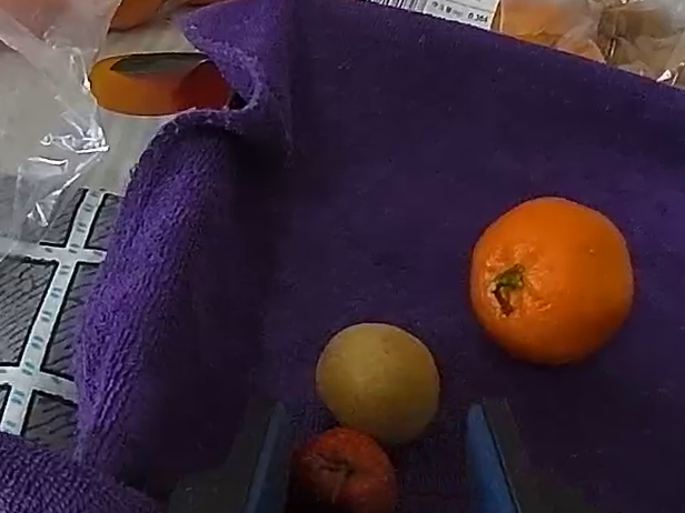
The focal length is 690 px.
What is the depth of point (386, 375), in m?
0.140
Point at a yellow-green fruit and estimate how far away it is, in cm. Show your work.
Location: (373, 376)
Edge pixels: (321, 353), (437, 407)
Size in the image = √((437 − 321)² + (407 − 353)²) = 128 px
Physical size ≈ 2.8 cm
Distance = focal length × physical size / size in the image = 690 × 2.8 / 128 = 15.1 cm
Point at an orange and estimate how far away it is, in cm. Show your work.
Location: (552, 277)
Edge pixels: (551, 197), (551, 364)
Size in the image = 364 − 197 = 167 px
Physical size ≈ 4.1 cm
Distance = focal length × physical size / size in the image = 690 × 4.1 / 167 = 16.9 cm
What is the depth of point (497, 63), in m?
0.234
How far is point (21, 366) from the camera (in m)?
0.141
